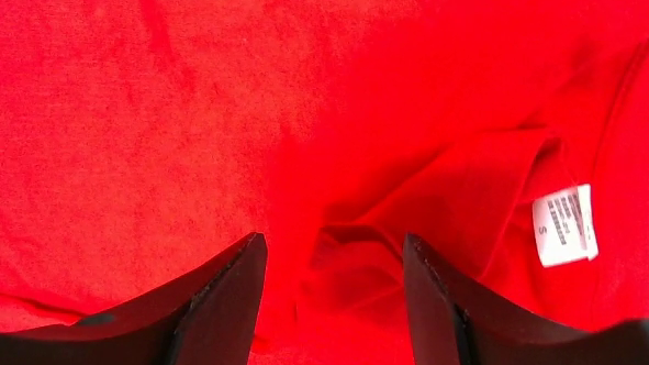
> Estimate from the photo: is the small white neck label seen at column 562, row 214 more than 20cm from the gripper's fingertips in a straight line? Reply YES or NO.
NO
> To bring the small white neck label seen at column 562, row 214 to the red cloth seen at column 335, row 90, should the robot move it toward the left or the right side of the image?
left
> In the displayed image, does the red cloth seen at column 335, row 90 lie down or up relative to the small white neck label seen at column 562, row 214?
up
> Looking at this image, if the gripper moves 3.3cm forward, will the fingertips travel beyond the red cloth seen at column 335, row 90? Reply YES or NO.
NO
